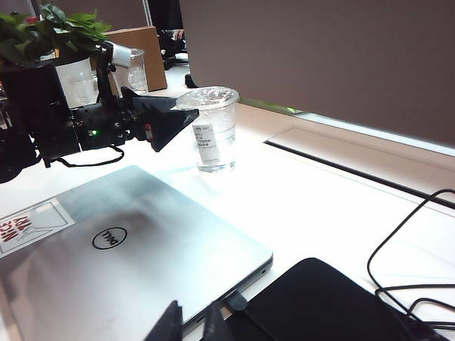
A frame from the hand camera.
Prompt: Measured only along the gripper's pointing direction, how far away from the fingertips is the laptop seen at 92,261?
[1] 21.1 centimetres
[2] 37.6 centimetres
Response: [1] 21.1 centimetres

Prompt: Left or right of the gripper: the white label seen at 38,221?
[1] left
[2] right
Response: [1] left

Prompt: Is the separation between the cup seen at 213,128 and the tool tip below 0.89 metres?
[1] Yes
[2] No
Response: [1] Yes

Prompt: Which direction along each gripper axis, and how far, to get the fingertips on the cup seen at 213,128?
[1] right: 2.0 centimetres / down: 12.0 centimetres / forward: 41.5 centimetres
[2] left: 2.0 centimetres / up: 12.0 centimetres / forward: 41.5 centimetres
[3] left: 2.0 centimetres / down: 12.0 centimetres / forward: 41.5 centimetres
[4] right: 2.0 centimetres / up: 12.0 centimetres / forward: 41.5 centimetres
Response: [3] left: 2.0 centimetres / down: 12.0 centimetres / forward: 41.5 centimetres

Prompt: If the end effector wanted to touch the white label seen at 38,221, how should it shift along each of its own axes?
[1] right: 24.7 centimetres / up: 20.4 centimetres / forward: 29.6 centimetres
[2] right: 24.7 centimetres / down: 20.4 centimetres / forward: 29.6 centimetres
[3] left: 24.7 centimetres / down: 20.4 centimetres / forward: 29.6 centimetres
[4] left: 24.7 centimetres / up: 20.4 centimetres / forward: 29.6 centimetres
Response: [3] left: 24.7 centimetres / down: 20.4 centimetres / forward: 29.6 centimetres

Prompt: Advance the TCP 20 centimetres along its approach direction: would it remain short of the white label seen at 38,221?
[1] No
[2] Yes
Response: [2] Yes

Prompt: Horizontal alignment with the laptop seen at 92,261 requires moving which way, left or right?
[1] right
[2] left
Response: [2] left

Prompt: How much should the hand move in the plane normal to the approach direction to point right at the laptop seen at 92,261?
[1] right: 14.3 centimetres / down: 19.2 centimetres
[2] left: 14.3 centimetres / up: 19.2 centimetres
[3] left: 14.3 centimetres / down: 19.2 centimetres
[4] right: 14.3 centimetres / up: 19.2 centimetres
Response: [3] left: 14.3 centimetres / down: 19.2 centimetres

